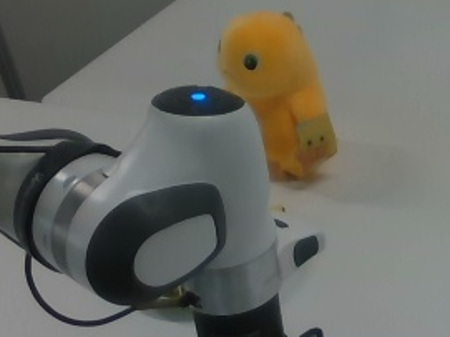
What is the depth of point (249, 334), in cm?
83.5
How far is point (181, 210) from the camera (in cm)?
71.5
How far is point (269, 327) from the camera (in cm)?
84.7
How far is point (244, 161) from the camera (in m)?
0.76
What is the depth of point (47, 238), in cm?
72.7
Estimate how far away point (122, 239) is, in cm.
69.4
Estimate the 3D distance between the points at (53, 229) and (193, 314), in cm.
16.6
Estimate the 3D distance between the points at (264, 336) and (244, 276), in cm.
7.3
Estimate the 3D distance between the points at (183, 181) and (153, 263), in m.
0.06
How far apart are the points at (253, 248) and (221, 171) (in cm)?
7.8
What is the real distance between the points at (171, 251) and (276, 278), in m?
0.13
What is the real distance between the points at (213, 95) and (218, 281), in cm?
14.8
